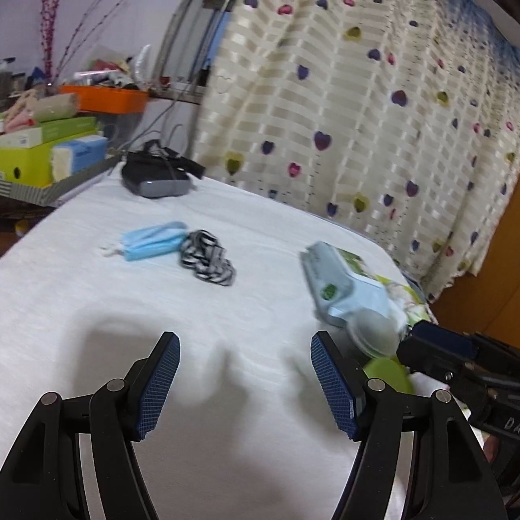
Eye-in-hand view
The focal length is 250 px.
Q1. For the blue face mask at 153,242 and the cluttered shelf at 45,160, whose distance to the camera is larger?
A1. cluttered shelf

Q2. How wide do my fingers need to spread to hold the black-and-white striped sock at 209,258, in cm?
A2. 5.2

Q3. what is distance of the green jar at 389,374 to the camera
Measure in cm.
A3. 18.9

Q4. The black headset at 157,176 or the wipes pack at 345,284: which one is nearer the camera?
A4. wipes pack

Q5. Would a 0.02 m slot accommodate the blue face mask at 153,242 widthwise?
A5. No

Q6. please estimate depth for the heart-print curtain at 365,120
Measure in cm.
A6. 59.1

